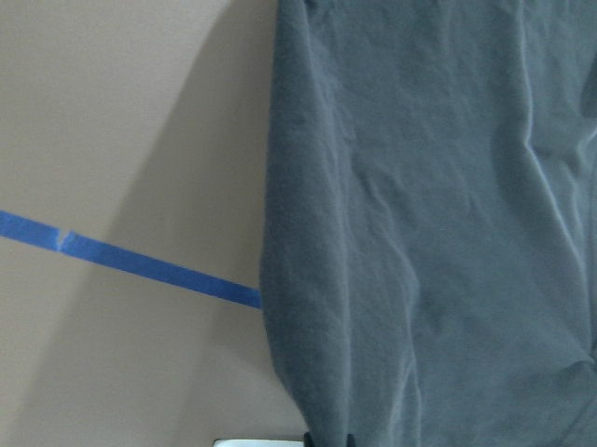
- How far does the surface at (553, 150) lie from the point of view of this shot? Round it. Tell me briefly.
- 33 centimetres from the camera.
- If I'm looking through this camera, how far away is the surface at (465, 331)? Round it. Tell me briefly.
- 29 centimetres.
- Is it the case that the surface at (428, 362) lies farther from the camera than the surface at (539, 397)? Answer yes or no.
- no
- What distance is there between the surface at (586, 358) and the surface at (539, 397)? Round it. Tell me briefly.
- approx 5 centimetres
- Can you tell how far the surface at (583, 59) is from the camera? Round it. Answer in a sentence.
- It's 34 centimetres away.
- Are the camera and the surface at (572, 84) less than 51 centimetres apart? Answer yes or no.
- yes
- Guess how far the surface at (586, 358) is from the lens. Round it. Tell me briefly.
- Looks like 33 centimetres.
